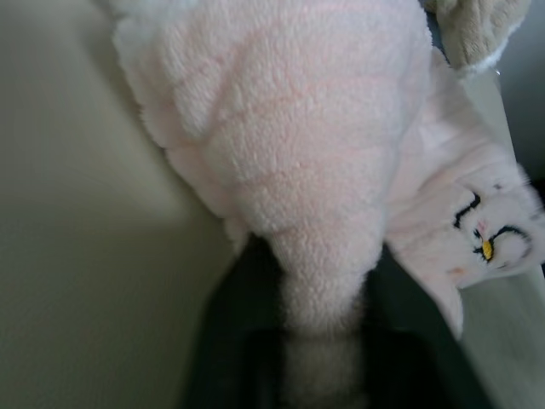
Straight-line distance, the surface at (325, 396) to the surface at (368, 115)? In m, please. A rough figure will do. approx. 0.05 metres
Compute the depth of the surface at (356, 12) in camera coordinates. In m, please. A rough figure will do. approx. 0.06 metres
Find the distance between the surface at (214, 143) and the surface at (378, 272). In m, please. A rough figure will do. approx. 0.04 metres
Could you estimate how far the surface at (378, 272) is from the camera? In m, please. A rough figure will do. approx. 0.06 metres
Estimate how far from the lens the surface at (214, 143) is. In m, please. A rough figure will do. approx. 0.07 metres
